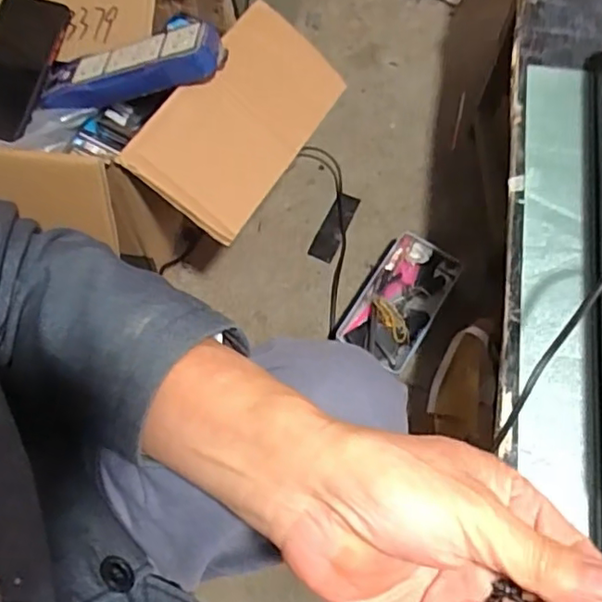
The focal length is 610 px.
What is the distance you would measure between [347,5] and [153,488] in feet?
3.024

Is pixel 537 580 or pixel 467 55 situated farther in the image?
pixel 467 55

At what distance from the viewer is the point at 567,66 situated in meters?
0.629

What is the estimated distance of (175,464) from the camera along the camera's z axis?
0.981 ft

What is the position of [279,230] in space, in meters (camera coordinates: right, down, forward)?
(-0.032, -0.103, 0.876)

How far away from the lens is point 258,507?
263 mm

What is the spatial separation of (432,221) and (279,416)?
696 mm

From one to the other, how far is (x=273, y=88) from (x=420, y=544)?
51.4 cm

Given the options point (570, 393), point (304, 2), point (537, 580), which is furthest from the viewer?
point (304, 2)

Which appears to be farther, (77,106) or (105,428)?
(77,106)

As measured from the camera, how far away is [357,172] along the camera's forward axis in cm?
90.2

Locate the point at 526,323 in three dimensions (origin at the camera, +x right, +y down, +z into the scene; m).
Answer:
(0.197, 0.020, 0.535)

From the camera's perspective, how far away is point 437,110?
0.958 metres

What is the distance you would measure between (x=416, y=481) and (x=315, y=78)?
1.670ft

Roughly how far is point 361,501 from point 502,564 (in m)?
0.058

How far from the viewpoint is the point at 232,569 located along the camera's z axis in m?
0.412

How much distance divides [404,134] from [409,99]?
7.1cm

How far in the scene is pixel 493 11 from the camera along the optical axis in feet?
3.374

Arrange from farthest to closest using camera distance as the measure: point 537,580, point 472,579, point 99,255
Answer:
point 99,255 > point 472,579 > point 537,580

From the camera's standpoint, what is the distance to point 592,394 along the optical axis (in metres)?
0.504

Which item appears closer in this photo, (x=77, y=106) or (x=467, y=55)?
(x=77, y=106)

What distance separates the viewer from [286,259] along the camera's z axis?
856 mm

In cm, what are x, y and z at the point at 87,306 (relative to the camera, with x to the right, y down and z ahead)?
(-11.6, 0.3, 32.7)
